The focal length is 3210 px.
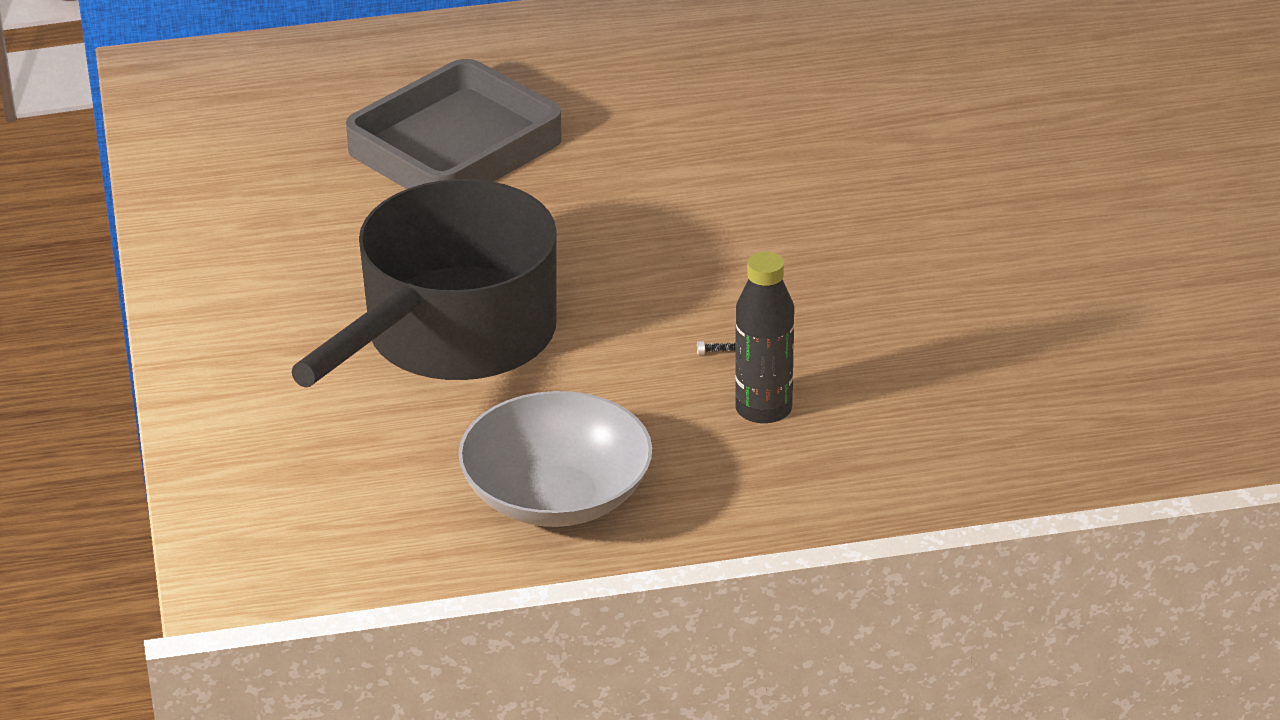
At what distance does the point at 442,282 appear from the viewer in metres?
2.859

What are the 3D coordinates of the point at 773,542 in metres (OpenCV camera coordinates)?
(0.107, 0.147, 2.576)

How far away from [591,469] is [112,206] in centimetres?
86.7

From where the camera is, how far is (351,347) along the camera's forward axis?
261.2cm

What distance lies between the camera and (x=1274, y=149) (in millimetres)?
3020

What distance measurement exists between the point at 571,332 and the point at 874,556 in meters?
0.609

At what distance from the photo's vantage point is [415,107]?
3078mm

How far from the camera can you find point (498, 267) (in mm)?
2871

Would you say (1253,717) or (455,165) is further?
(455,165)

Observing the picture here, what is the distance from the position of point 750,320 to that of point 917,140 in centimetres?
47.0

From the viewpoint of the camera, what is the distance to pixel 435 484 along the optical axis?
8.660 ft

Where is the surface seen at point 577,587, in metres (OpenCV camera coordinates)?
(-0.044, 0.159, 2.239)

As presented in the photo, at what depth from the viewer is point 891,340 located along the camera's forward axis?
9.150 feet

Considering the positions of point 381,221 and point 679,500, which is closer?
point 679,500

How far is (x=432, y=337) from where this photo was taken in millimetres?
2725

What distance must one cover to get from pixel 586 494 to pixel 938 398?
1.062 feet

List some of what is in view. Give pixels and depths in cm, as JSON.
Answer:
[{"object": "bolt", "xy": [714, 347], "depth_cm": 277.1}, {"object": "bowl", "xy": [555, 457], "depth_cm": 265.8}]

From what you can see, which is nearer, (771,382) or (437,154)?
(771,382)
